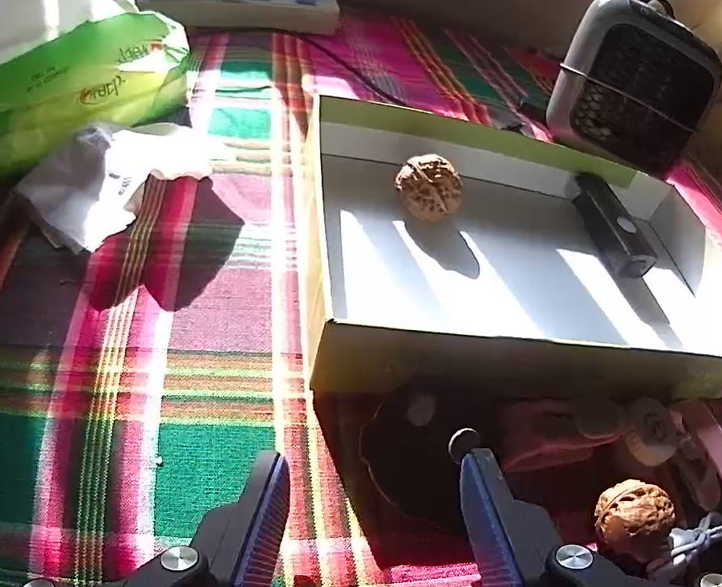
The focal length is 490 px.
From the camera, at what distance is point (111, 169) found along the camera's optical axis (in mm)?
187

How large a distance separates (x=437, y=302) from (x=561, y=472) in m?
0.082

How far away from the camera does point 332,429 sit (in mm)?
152

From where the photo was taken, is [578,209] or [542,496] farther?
[578,209]

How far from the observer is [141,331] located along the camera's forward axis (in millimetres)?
160

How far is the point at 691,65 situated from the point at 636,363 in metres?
0.254

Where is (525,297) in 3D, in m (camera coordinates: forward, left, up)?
(0.214, -0.074, -0.001)

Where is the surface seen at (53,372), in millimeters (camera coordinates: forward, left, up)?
(141, 103, -24)

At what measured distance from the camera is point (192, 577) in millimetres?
69

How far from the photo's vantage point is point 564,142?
0.342m

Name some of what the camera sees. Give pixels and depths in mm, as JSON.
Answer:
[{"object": "tissue pack", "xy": [52, 47], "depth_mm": 199}, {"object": "walnut", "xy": [427, 185], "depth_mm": 217}]

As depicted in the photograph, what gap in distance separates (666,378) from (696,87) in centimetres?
24.2

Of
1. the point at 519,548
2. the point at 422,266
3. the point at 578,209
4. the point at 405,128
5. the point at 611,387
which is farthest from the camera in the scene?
the point at 578,209

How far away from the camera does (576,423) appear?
0.491ft

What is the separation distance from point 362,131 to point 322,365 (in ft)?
0.472

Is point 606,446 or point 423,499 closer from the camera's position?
point 423,499

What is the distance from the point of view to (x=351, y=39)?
0.405 m

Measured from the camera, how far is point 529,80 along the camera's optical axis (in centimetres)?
45.3
